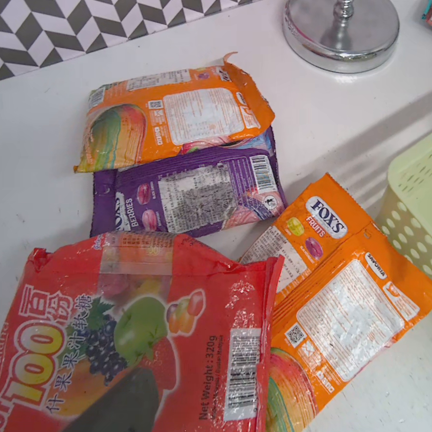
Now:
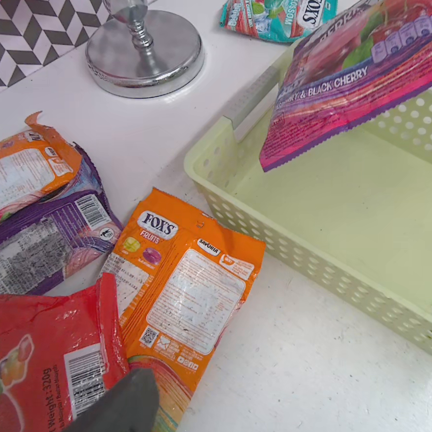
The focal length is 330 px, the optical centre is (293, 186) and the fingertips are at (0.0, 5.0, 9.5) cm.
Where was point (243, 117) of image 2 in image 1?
out of view
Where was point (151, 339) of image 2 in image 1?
[297, 340]
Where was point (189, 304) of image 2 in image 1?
[341, 318]
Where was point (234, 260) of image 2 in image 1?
[400, 293]
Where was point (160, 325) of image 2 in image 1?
[309, 328]
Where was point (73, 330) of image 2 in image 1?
[243, 305]
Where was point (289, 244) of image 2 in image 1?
out of view
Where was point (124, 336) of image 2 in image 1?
[272, 324]
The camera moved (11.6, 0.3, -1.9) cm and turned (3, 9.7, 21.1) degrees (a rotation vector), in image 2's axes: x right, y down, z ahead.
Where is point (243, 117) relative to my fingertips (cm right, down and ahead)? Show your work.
Match in image 1: out of view, so can't triangulate
Estimated depth ~ 31.9 cm
Right of the camera ~ -4.8 cm
Down from the camera ~ -6.3 cm
Offset = (right, down, depth) - fingertips = (-4.8, -6.3, 31.9) - (0.0, 5.0, 9.5) = (-4.8, -11.3, 22.4) cm
Would closing now pinch that exact spot? no
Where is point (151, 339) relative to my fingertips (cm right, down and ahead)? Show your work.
Match in image 1: (297, 340)
Lens distortion: small
Without the rotation = (297, 340) rotated by (-3, -9.7, -21.1) degrees = (302, 359)
Disparity in x = 302 - 151 = 151 px
Pixels from centre = 302 - 293 = 9 px
Depth = (focal length * move right - pixels from centre * move ahead) / disparity = (330 * 11.6 - 9 * (-1.9)) / 151 = (3828 - (-17.1)) / 151 = 3845.1 / 151 = 25.5 cm
Right of the camera ~ -11.1 cm
Down from the camera ~ 11.1 cm
Offset = (right, down, depth) - fingertips = (-11.1, 11.1, 25.5) - (0.0, 5.0, 9.5) = (-11.1, 6.1, 16.0) cm
Would closing now pinch that exact spot? no
